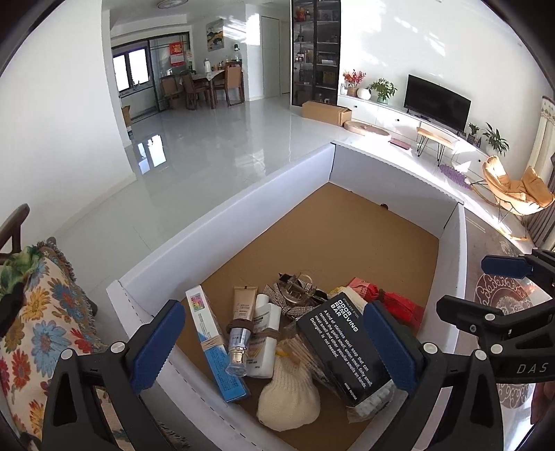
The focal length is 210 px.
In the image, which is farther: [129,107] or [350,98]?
[129,107]

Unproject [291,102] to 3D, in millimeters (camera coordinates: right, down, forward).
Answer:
(333, -2348, 3101)

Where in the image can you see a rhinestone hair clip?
[295,295]

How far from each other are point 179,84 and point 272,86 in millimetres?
2068

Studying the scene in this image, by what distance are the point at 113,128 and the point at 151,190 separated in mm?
835

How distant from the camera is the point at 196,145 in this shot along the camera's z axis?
7.126 feet

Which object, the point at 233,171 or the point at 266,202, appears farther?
the point at 233,171

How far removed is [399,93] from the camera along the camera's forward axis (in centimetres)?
195.7

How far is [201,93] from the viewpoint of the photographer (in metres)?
3.589

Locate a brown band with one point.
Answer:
(267, 333)

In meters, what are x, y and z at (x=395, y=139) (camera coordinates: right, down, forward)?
(1.636, -1.339, 2.267)

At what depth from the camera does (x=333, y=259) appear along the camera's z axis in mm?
334

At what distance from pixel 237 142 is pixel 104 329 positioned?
6.895 feet

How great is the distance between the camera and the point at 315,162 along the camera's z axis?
16.54 inches

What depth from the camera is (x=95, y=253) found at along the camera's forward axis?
1.159 m

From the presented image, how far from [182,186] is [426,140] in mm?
2842

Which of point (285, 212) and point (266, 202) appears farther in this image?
point (285, 212)

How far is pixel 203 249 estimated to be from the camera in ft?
0.959

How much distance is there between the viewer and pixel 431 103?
1.731m
